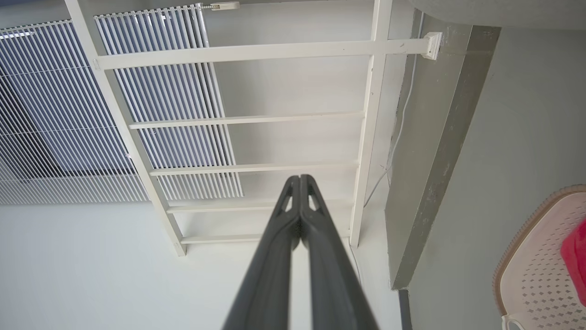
The point at x=192, y=71 is how far from the camera?
1) 80.0 cm 2) 268.9 cm 3) 146.7 cm

1

In terms of depth, which comes first from the camera: the point at x=522, y=306 or the point at x=113, y=296?
1) the point at x=522, y=306 2) the point at x=113, y=296

1

In this image, is the point at x=367, y=111 over 37 cm away from the camera?
1) No 2) Yes

2

